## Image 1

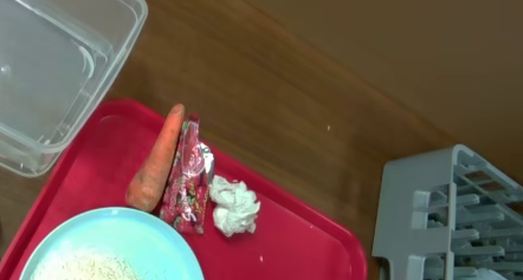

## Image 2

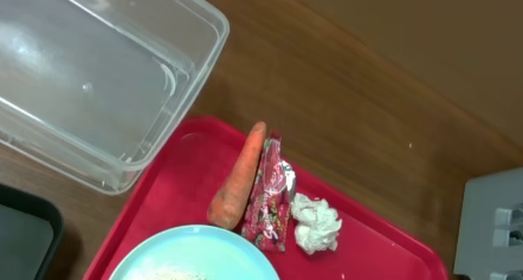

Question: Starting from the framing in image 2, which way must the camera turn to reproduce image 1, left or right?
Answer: right

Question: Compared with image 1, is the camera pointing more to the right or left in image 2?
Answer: left

